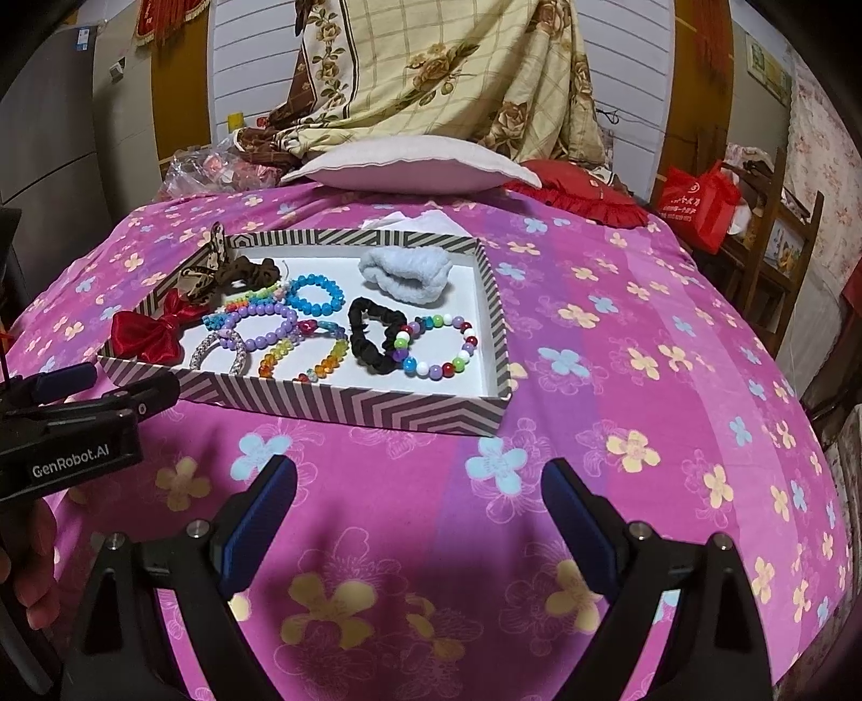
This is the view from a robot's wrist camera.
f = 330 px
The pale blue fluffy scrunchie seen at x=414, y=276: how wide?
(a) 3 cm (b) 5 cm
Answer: (b)
